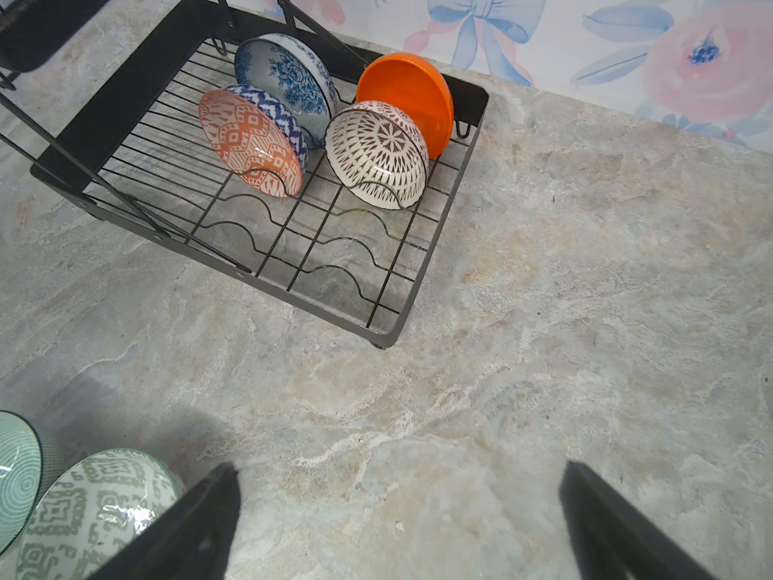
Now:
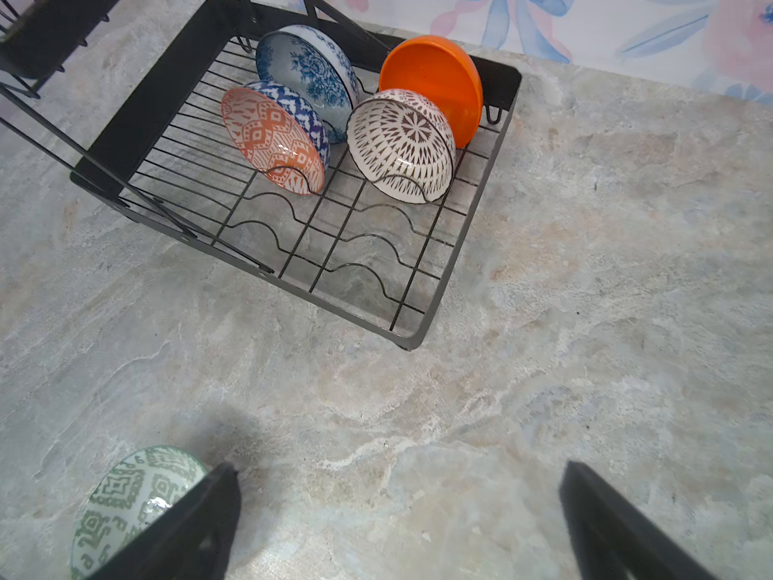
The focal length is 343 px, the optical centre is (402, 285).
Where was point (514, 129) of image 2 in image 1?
[482, 144]
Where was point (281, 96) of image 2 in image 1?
[262, 101]
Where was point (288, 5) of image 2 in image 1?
[264, 12]
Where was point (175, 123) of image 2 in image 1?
[144, 121]
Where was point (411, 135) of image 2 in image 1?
[386, 145]
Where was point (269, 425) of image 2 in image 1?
[243, 425]
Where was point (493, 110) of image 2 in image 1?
[463, 125]
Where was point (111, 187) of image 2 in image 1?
[77, 182]
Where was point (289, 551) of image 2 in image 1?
[264, 550]
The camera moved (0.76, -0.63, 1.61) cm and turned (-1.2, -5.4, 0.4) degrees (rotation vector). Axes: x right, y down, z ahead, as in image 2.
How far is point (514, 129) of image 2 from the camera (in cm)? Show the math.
Same point in image 1: (482, 144)
Lens distortion: small, but non-square pixels can throw off triangulation
Depth by eye ≈ 40.5 cm
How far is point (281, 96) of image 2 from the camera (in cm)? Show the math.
Same point in image 1: (262, 101)
Lens distortion: small, but non-square pixels can throw off triangulation
Depth by eye ≈ 30.5 cm
